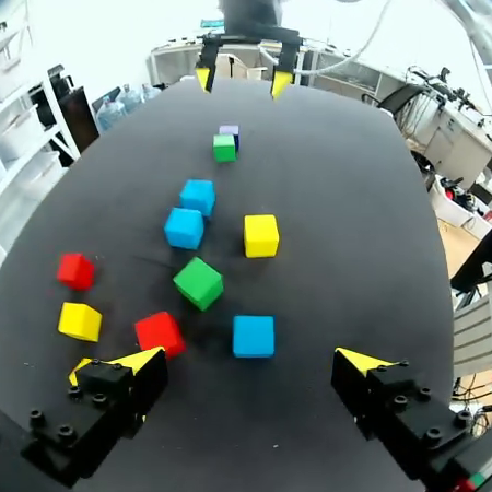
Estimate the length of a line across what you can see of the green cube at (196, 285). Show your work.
Physical size ≈ 3.4 cm
Endpoints: (185, 297), (213, 269)
Apparent size = √((213 − 185)² + (297 − 269)²) = 40 px
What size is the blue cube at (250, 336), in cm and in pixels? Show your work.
Physical size ≈ 3.1 cm
Endpoints: (233, 336), (273, 336)
Apparent size = 273 − 233 = 40 px
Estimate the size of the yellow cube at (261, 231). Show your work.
Physical size ≈ 4.0 cm
Endpoints: (261, 215), (261, 256)
Apparent size = 256 − 215 = 41 px
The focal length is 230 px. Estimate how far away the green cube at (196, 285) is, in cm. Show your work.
Depth = focal length × physical size / apparent size = 230 × 3.4 / 40 = 19.6 cm
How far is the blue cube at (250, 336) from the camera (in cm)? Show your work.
Depth = focal length × physical size / apparent size = 230 × 3.1 / 40 = 17.8 cm
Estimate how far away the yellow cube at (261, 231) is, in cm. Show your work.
Depth = focal length × physical size / apparent size = 230 × 4.0 / 41 = 22.4 cm
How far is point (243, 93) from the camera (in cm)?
47.1
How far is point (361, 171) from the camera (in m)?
0.32
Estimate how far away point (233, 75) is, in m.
1.49
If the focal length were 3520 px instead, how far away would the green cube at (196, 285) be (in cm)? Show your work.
Depth = focal length × physical size / apparent size = 3520 × 3.4 / 40 = 299.2 cm
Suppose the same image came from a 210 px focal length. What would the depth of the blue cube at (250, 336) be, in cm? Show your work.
Depth = focal length × physical size / apparent size = 210 × 3.1 / 40 = 16.3 cm
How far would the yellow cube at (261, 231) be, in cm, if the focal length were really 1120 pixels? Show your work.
Depth = focal length × physical size / apparent size = 1120 × 4.0 / 41 = 109.3 cm
